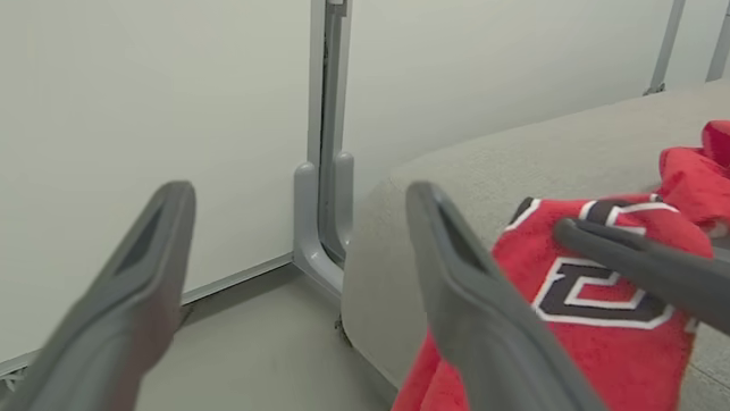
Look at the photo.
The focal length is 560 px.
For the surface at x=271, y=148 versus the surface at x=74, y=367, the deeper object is the surface at x=271, y=148.
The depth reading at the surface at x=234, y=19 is 70.4 centimetres.
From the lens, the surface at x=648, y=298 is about 18.0 centimetres away.
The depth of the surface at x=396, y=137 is 101.1 centimetres.
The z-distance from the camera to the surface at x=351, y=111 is 91.0 centimetres.
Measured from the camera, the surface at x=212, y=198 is 79.6 centimetres away.
